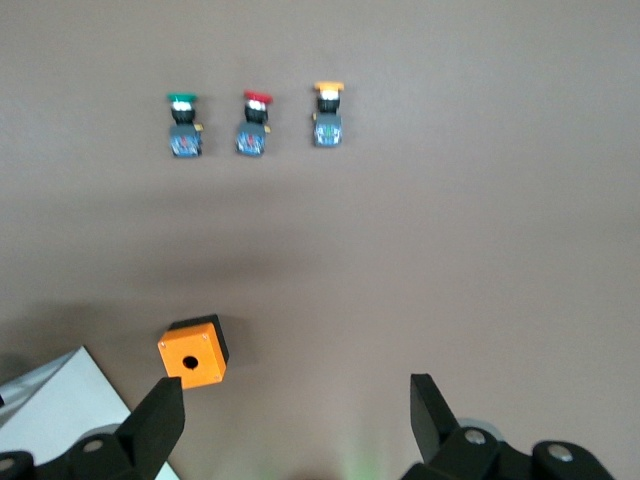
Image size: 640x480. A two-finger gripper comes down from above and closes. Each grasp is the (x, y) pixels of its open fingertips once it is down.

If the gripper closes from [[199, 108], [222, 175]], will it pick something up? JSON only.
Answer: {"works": false, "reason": "finger_hits_object"}

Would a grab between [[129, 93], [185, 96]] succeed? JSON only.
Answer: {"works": false, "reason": "finger_hits_object"}

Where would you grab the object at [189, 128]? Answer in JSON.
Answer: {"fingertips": [[166, 125], [209, 126]]}

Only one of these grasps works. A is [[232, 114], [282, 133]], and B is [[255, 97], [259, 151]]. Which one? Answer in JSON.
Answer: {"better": "A", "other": "too_narrow"}

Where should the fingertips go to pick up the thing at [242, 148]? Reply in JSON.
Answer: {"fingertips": [[234, 119], [278, 129]]}

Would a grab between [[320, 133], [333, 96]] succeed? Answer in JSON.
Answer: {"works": false, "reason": "too_narrow"}

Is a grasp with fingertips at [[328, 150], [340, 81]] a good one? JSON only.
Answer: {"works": true}

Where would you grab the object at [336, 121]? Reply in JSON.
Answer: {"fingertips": [[307, 114], [346, 115]]}

